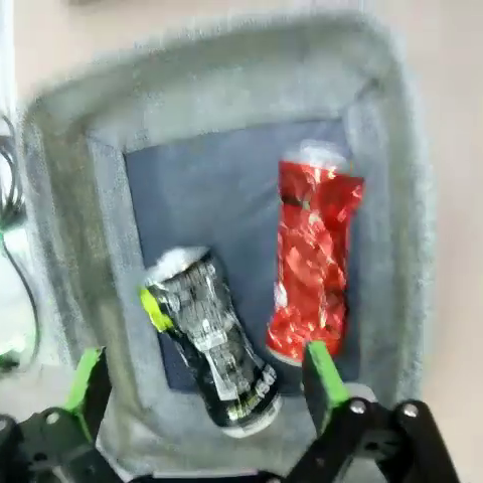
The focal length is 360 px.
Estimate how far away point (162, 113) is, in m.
0.244
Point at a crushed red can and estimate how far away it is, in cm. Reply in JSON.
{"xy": [321, 195], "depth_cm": 18.8}
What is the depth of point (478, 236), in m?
0.203
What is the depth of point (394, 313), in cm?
21.8
